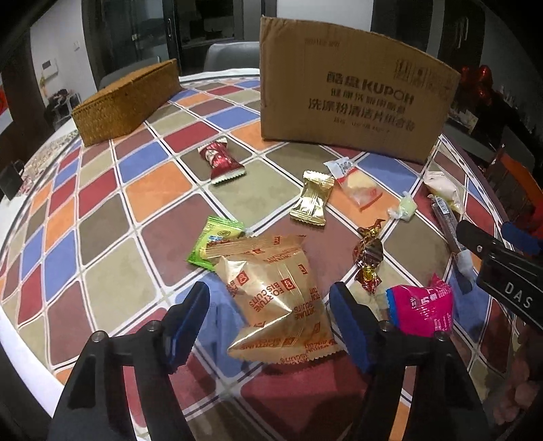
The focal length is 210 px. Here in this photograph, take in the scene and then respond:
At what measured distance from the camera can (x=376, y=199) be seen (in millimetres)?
183

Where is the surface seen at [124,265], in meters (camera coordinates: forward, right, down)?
(0.143, -0.121, 0.029)

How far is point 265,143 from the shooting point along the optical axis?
0.774ft

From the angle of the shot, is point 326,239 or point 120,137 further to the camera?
point 120,137

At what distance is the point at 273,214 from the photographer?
0.17m

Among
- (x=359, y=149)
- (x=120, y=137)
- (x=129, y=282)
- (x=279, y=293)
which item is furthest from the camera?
(x=120, y=137)

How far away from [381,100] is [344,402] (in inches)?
10.53

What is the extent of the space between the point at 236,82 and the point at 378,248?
501 mm

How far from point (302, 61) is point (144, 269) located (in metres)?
0.23

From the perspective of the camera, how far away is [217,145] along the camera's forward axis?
0.671 ft

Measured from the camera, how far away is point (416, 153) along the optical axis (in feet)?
0.70

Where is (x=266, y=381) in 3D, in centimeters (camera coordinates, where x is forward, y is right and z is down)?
(10.1, -0.2, 9.0)

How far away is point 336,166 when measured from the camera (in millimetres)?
189

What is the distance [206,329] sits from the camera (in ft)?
0.39

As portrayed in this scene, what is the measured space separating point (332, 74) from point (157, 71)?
0.37 m

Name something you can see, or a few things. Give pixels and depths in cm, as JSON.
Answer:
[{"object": "cardboard box", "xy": [353, 92], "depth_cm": 16.8}, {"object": "gold biscuit packet", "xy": [272, 299], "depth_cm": 9.6}, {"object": "tiled worktop", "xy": [102, 210], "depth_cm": 17.9}]

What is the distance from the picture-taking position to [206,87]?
1.353 ft

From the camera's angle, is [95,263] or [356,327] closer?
[356,327]
